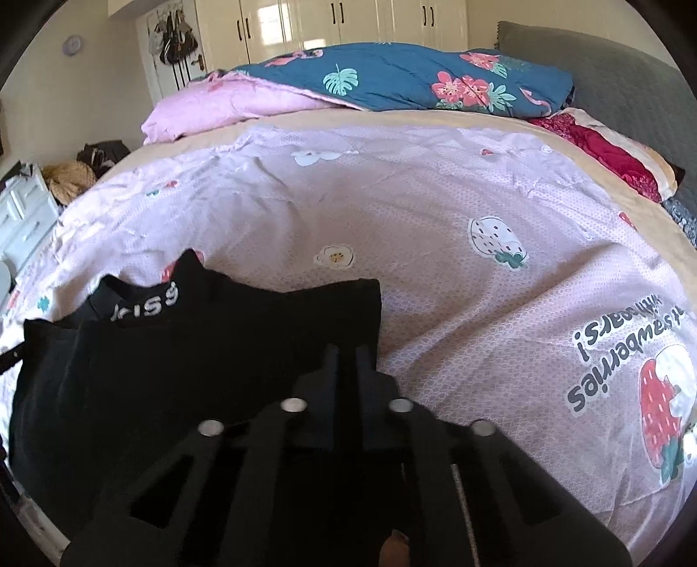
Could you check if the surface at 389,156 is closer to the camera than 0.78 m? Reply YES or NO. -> YES
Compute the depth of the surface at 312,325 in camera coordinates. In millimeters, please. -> 156 mm
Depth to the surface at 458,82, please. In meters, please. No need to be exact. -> 0.58 m
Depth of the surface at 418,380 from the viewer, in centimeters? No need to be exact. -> 14 cm
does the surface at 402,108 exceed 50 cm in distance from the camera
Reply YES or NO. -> YES
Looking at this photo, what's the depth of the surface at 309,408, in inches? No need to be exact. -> 3 in
